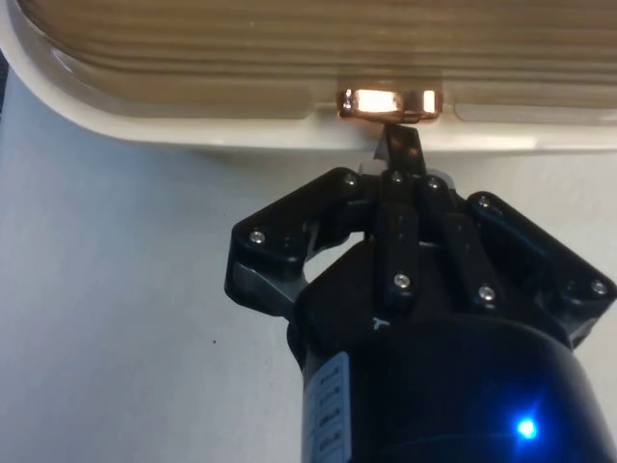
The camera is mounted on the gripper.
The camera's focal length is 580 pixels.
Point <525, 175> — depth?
44.1 centimetres
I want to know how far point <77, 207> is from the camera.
43.3 centimetres
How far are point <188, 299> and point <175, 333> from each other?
2.8 centimetres
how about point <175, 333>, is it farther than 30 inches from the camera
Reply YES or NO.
NO
